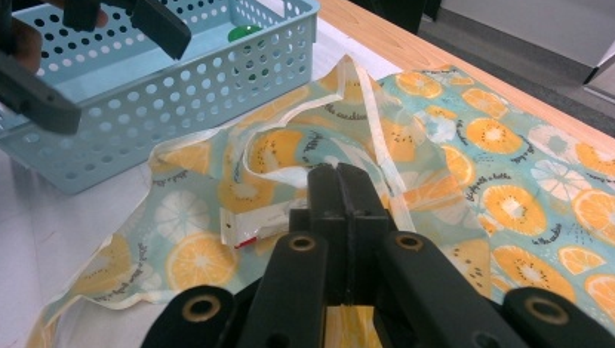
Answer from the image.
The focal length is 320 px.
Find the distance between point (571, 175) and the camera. About 0.269 meters.
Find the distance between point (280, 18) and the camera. About 0.368 meters.
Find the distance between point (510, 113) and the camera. About 0.318 meters.
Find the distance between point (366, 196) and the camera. About 0.089 meters.
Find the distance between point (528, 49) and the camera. About 1.448 meters.
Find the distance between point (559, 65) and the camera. About 1.376 meters.
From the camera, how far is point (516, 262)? 0.223 meters from the camera.
